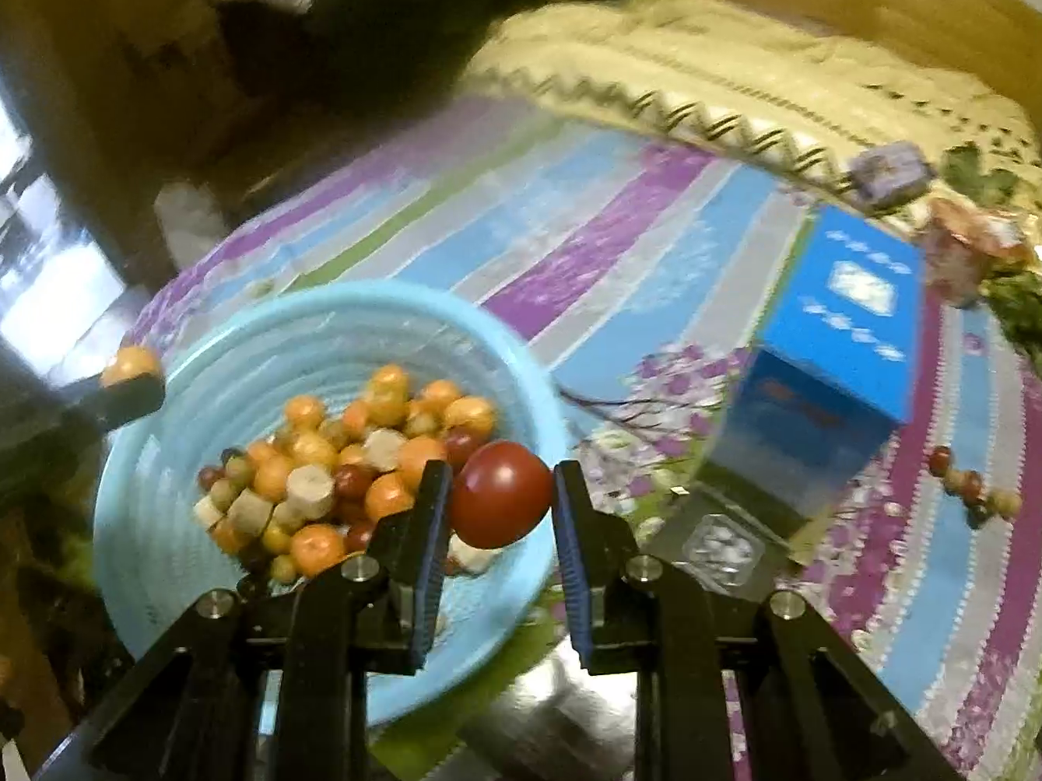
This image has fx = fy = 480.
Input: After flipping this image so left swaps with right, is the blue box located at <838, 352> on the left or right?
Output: left
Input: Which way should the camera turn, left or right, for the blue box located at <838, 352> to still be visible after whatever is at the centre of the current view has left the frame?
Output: right
